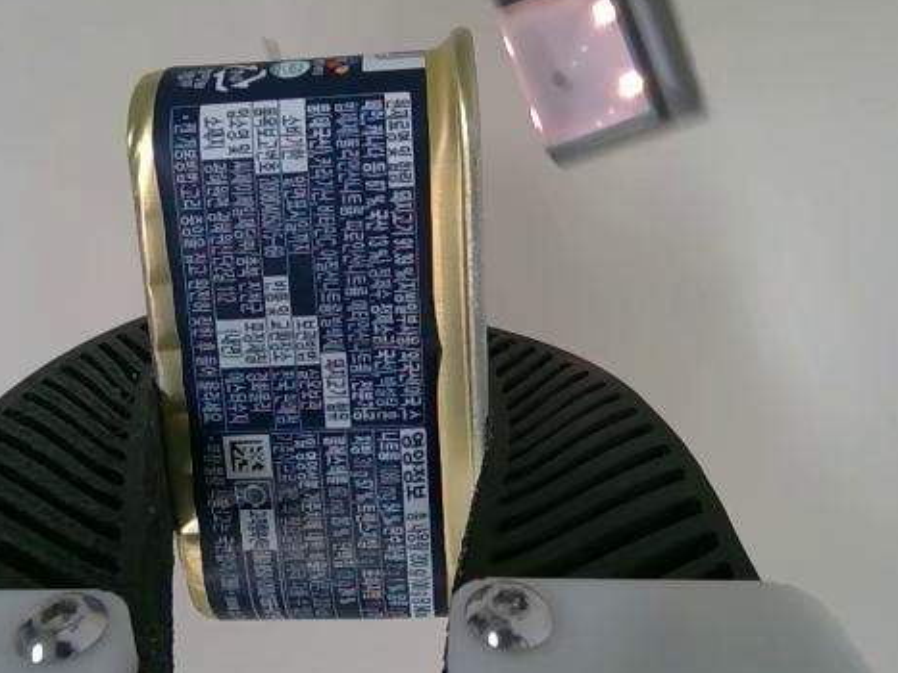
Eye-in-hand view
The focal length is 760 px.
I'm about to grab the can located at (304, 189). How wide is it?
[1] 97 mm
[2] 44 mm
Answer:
2
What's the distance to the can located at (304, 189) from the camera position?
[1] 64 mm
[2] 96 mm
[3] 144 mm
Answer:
2
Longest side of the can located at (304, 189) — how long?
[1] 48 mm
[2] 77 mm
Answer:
2
